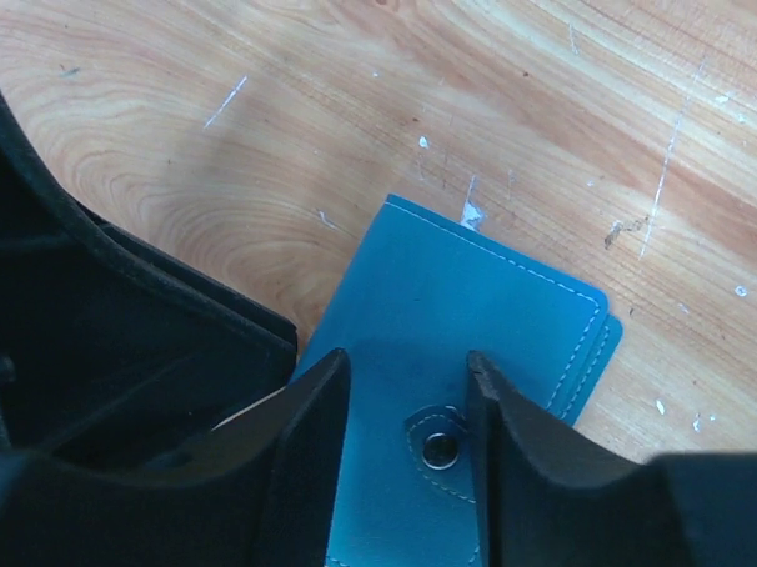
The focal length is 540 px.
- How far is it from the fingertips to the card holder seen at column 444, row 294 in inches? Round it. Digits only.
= 1
